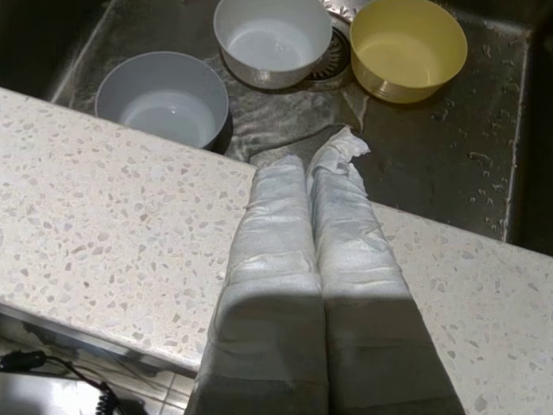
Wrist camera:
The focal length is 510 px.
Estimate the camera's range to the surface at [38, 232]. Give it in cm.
Looks like 22.1cm.

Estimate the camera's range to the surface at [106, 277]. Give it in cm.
Looks like 21.6cm.

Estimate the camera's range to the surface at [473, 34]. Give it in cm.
Looks like 58.6cm.

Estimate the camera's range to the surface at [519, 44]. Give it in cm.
Looks like 58.3cm.

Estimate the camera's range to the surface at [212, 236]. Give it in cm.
Looks like 22.8cm.

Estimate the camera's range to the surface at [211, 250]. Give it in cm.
Looks like 22.5cm.

